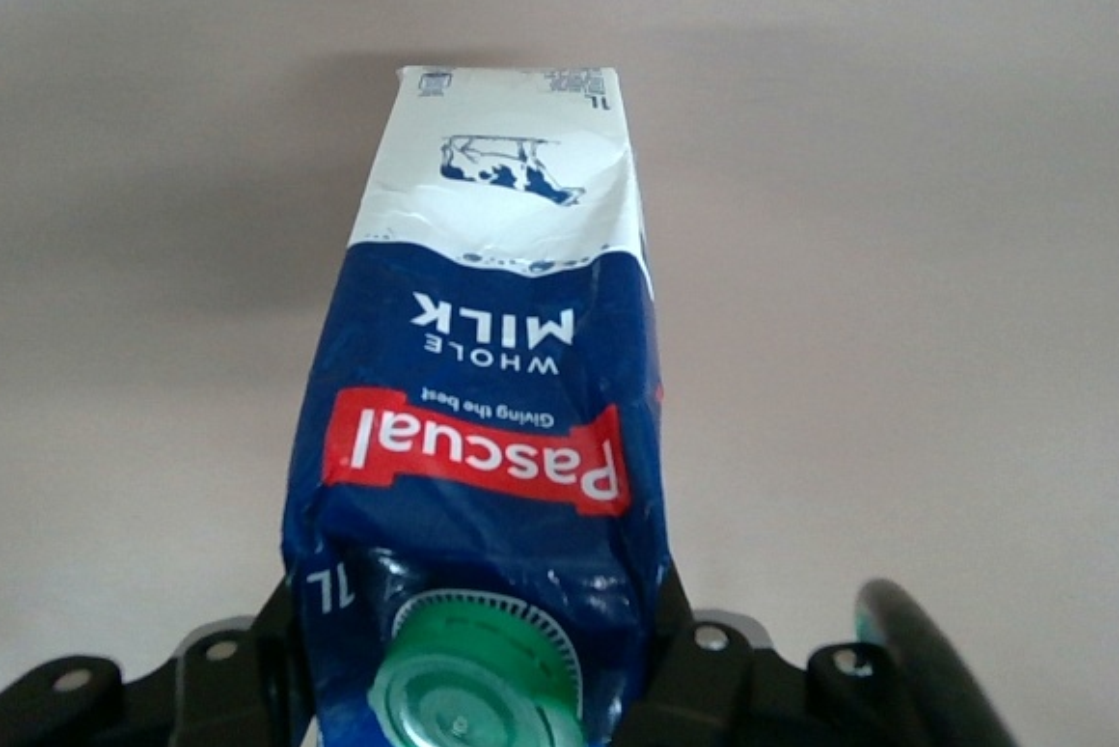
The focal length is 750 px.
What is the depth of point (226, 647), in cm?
11.2
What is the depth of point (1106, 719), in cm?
71.4
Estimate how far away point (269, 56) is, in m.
0.385
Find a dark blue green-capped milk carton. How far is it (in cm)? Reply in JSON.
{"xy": [477, 539], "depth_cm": 11.4}
